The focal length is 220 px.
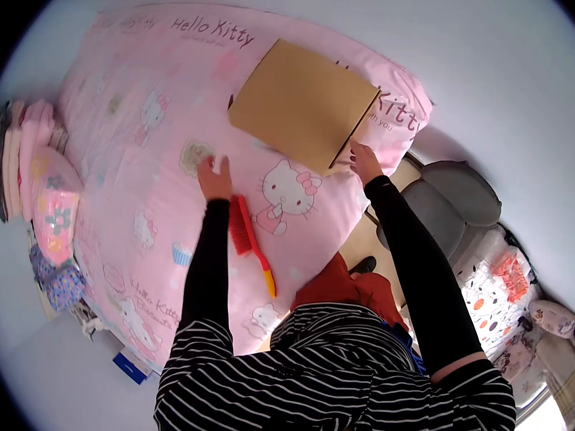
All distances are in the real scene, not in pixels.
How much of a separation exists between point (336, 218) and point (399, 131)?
1.038 feet

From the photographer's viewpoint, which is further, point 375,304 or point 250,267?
point 250,267

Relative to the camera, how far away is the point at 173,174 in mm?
676

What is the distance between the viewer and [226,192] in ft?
1.639

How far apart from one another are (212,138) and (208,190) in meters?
0.223

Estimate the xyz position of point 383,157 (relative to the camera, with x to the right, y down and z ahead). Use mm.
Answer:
(266, -166, 565)

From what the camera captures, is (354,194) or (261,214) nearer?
(354,194)

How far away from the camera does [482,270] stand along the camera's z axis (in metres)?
0.803

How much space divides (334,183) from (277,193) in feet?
0.549

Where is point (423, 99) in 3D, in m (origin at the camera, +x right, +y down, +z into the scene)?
(0.387, -0.343, 0.486)

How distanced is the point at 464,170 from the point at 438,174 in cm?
12.8

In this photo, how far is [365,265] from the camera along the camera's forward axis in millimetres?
1265

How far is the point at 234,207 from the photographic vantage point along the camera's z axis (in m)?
0.643

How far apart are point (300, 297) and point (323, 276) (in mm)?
96

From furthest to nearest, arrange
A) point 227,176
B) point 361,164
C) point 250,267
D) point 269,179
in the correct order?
point 250,267 > point 269,179 > point 227,176 > point 361,164

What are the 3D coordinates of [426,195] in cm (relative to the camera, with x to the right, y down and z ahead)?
(59.4, -9.3, 81.1)

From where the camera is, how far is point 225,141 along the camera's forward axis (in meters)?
0.621

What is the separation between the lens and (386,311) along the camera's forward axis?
535mm

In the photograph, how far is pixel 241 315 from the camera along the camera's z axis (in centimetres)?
75.8

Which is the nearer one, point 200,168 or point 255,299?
point 200,168

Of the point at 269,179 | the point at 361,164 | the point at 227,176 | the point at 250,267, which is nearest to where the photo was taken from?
the point at 361,164

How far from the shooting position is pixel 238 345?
794 millimetres

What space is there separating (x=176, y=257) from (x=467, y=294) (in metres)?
1.416
